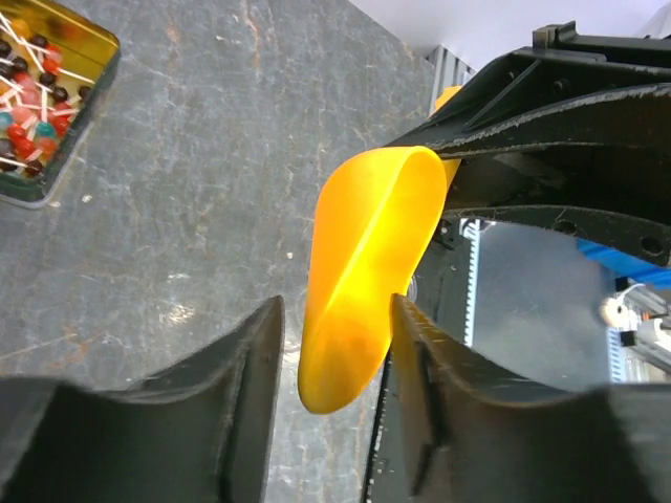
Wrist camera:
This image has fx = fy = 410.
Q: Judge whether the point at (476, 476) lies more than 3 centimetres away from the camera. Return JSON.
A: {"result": true}
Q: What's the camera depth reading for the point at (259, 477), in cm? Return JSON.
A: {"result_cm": 10.4}
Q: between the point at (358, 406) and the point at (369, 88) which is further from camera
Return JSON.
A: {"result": "point at (369, 88)"}
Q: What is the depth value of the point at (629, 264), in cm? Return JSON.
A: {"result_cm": 79.9}
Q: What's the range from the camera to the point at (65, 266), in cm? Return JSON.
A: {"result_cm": 34.7}
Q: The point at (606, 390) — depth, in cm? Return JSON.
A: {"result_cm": 3.5}
